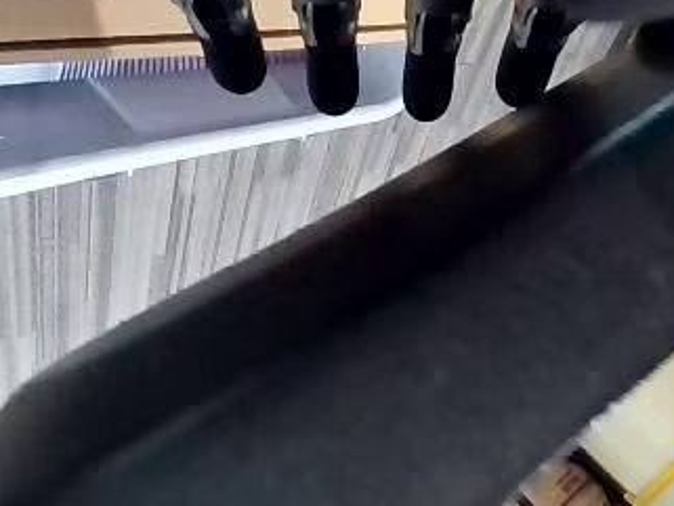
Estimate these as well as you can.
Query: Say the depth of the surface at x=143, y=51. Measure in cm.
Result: 31.3 centimeters
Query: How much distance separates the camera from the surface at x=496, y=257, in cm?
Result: 9.2 centimeters
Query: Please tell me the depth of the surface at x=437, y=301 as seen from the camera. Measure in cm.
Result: 8.9 centimeters
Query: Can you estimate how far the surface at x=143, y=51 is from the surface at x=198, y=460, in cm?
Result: 27.3 centimeters
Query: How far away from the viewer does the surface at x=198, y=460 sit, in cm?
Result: 7.7 centimeters
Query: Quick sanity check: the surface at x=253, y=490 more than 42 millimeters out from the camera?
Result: yes
